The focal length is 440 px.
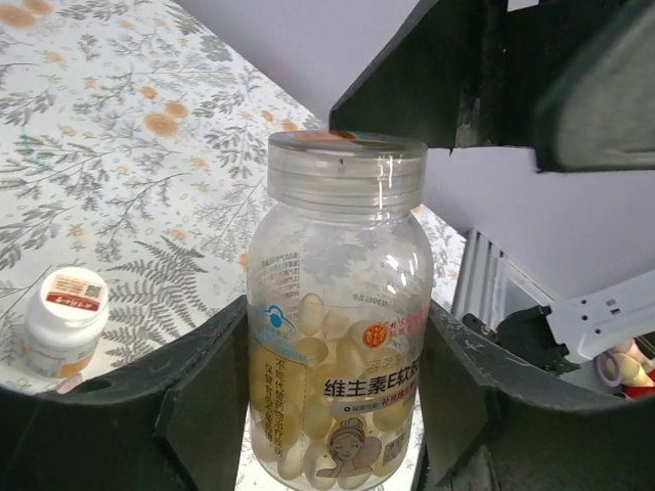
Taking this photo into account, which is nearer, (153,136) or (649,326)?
(649,326)

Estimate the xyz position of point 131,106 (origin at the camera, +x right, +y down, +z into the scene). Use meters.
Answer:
(-0.240, -0.170, 0.545)

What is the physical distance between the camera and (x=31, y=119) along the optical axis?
18.31 inches

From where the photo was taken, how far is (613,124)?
2.86 inches

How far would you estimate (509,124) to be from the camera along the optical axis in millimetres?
169

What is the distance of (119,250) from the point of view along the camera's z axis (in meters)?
0.44

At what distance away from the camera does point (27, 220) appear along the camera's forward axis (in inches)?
16.00

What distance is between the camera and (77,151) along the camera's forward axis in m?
0.47

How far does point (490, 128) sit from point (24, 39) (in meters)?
0.58

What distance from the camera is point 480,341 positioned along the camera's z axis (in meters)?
0.10

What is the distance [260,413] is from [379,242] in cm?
5.8

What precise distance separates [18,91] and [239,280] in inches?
12.16

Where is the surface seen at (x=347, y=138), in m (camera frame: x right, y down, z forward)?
(0.005, -0.027, 0.110)

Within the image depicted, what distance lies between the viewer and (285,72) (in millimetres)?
757

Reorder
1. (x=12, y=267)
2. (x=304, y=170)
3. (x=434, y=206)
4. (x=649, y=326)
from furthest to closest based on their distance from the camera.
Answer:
(x=434, y=206) → (x=649, y=326) → (x=12, y=267) → (x=304, y=170)

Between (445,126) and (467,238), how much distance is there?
683 millimetres

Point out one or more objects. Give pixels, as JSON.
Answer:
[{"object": "clear yellowish bottle", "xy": [339, 247]}]

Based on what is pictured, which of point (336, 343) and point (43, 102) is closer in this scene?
point (336, 343)
